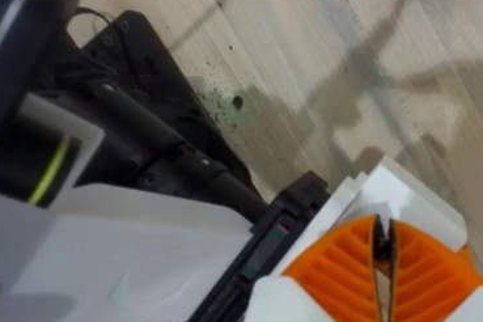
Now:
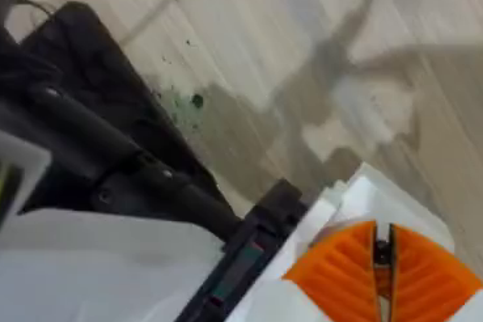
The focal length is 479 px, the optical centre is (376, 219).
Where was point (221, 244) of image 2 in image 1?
[250, 225]
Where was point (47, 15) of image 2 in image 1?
[107, 23]
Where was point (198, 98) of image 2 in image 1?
[238, 100]
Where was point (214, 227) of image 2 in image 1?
[244, 210]
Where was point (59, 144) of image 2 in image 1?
[112, 133]
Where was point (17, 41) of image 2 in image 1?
[79, 46]
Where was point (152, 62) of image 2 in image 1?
[198, 66]
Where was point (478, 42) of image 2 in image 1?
out of view
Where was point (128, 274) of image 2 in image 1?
[168, 242]
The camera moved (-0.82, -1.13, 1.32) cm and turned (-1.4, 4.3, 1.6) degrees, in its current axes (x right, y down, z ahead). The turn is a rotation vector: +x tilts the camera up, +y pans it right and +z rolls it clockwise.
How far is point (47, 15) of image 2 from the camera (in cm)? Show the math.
Match in image 1: (107, 23)
Lens distortion: small
With the camera's turn undone = (107, 23) rotated by (1.4, -4.3, -1.6) degrees = (48, 8)
Disparity in y = 8 − 15 = -7 px, too small to triangulate
Depth ≈ 36.0 cm
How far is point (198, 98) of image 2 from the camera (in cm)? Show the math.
Match in image 1: (238, 100)
Lens distortion: small
With the camera's turn undone = (238, 100) rotated by (1.4, -4.3, -1.6) degrees = (194, 89)
Disparity in y = 89 − 98 = -9 px, too small to triangulate
Depth ≈ 37.0 cm
